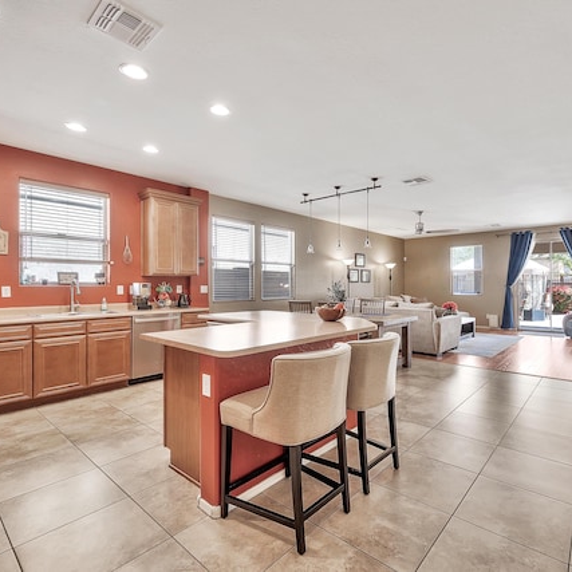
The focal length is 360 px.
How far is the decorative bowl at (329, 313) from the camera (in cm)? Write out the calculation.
Edge pixels: (316, 313), (345, 311)
Physical span ≈ 24.4 cm
Span in the image = √((345 − 316)² + (313 − 311)²) = 29 px
Distance from the camera = focal length × physical span ÷ span in the image = 360 × 24.4 ÷ 29 = 302.9 cm
